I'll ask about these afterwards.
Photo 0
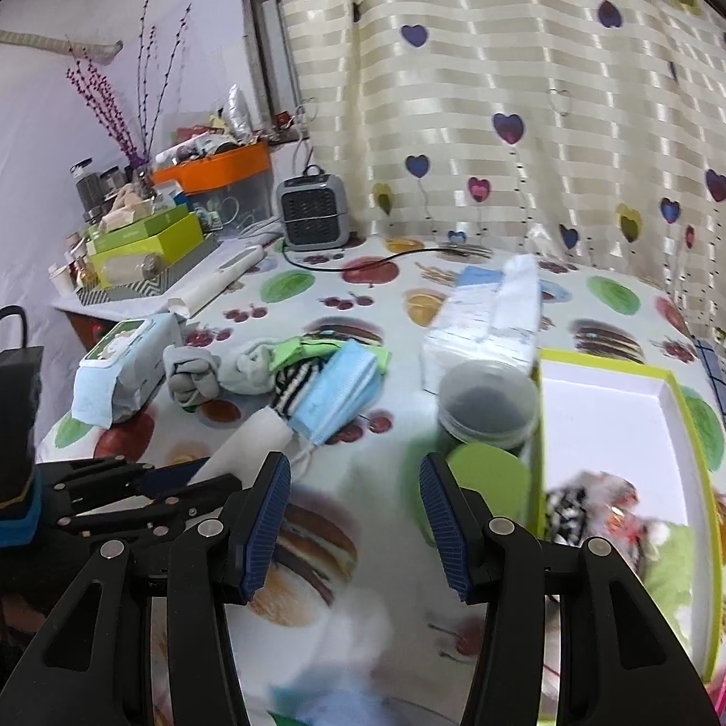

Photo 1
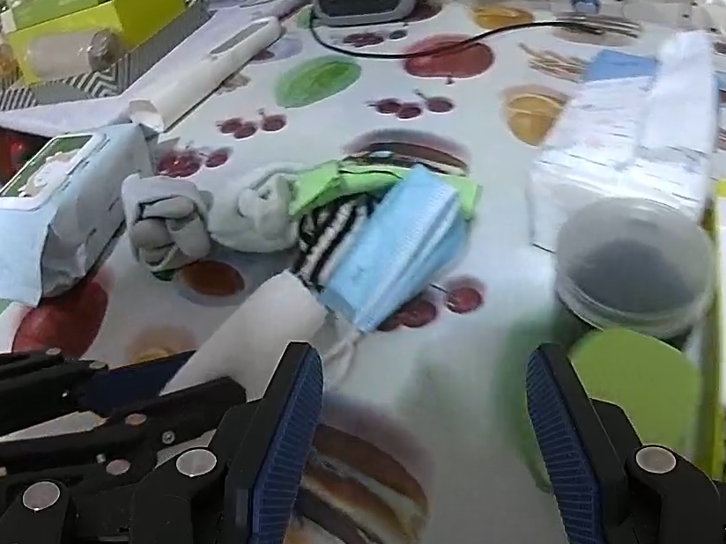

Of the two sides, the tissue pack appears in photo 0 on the left.
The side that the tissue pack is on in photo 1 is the left.
